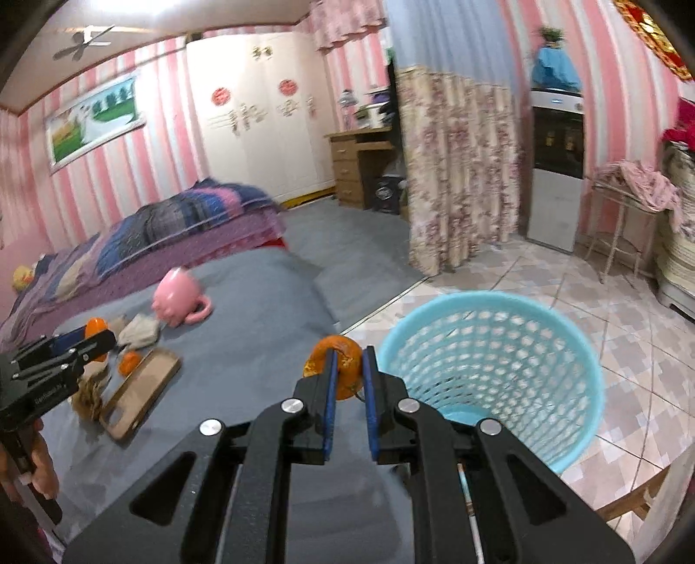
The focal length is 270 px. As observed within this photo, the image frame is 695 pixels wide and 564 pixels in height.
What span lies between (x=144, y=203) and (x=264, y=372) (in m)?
3.184

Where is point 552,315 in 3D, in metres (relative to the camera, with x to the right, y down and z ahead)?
(0.252, 0.037, 0.258)

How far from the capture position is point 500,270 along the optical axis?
4.108 feet

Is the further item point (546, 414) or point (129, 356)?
point (129, 356)

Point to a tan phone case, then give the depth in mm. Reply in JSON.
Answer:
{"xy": [140, 393], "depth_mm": 247}

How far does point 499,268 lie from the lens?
50.03 inches

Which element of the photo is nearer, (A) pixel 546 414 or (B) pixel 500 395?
(A) pixel 546 414

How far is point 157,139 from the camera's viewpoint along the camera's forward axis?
6.904 feet

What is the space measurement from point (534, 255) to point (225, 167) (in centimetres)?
271.5

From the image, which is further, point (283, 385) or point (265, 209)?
point (265, 209)

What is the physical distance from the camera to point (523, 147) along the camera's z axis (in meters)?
1.347

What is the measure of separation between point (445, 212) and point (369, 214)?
4.101 ft

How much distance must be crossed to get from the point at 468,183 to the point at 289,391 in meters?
1.182

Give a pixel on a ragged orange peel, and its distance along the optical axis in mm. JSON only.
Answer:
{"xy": [336, 352], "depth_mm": 117}

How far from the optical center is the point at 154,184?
2.301m

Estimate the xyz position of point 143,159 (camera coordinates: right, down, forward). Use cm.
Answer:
(-230.0, -141.2, 208.6)

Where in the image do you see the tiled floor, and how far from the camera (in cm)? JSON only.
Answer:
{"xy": [564, 282], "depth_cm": 106.4}

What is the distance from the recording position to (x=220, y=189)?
1390mm

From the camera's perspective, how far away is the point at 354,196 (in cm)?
241.8

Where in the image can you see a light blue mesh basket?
(490,359)

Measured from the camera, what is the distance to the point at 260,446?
5.6cm
